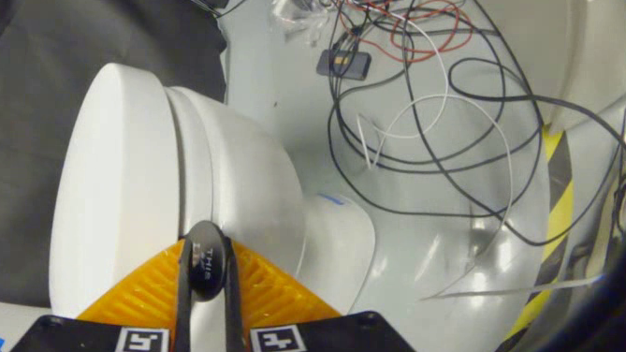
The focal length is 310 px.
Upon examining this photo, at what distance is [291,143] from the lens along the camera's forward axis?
0.652 meters

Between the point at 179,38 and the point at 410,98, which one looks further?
the point at 179,38

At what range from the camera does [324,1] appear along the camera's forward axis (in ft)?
2.073

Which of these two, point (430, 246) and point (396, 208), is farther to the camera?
point (396, 208)

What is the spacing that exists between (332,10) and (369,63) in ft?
0.679

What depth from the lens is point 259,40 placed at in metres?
0.782

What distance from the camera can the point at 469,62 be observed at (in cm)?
41.7

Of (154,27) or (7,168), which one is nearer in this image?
(7,168)

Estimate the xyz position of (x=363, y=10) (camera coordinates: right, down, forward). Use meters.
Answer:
(0.132, -0.376, 0.550)

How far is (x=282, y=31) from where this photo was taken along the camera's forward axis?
725 mm

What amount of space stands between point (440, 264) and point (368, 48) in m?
0.452

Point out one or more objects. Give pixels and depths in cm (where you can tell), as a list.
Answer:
- white toilet lid (116, 182)
- pale floor (449, 248): 40.1 cm
- white toilet bowl (251, 172)

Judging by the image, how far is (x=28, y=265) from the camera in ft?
1.371

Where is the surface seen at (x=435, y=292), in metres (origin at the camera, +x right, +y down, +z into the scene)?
(0.192, 0.195, 0.391)

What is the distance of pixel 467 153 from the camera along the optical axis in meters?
0.413

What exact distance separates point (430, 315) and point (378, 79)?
1.490 feet

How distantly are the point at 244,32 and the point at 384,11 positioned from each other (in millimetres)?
512

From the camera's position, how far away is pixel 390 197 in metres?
0.481
